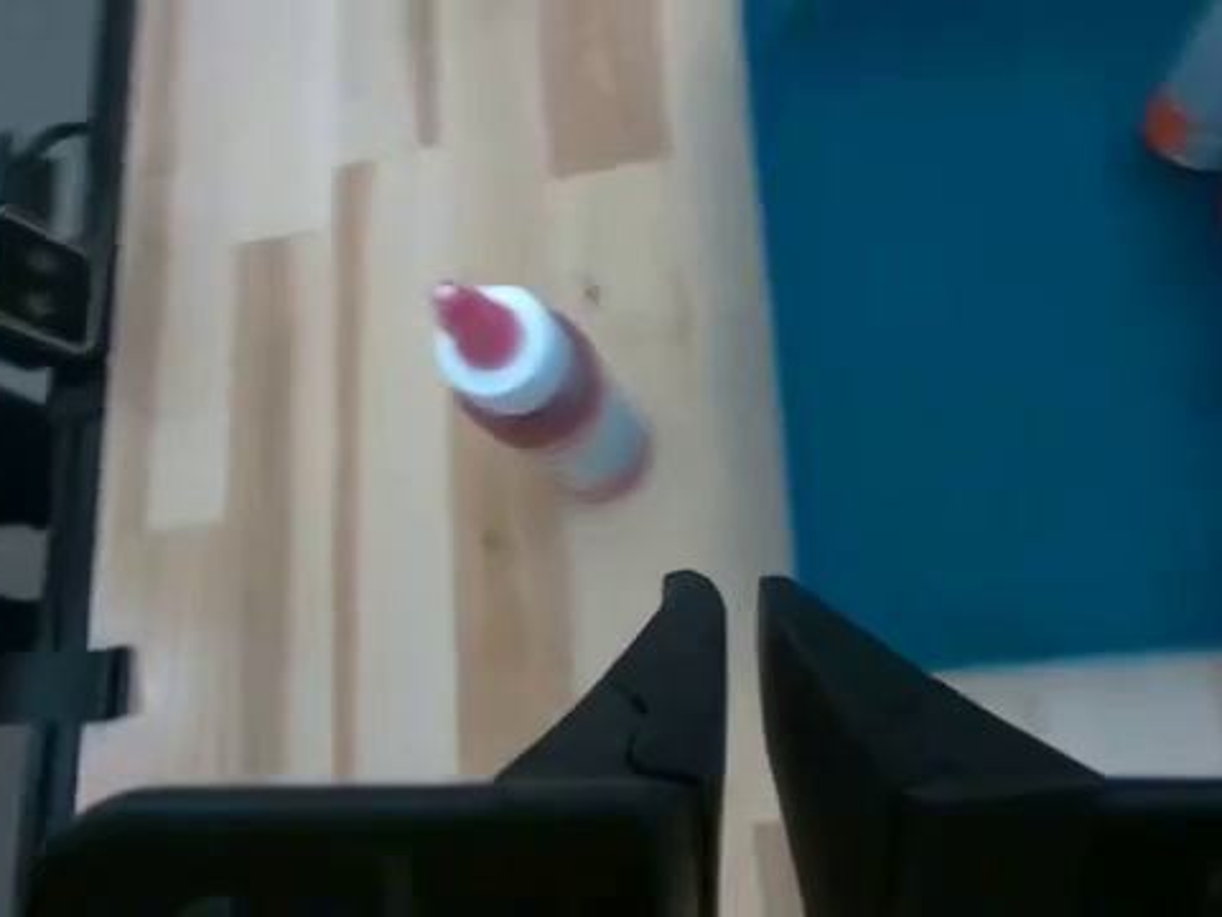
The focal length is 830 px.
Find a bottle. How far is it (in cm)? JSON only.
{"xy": [518, 360], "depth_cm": 18.4}
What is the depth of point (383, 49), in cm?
33.8
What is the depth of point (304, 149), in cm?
33.3
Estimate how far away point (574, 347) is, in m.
0.197
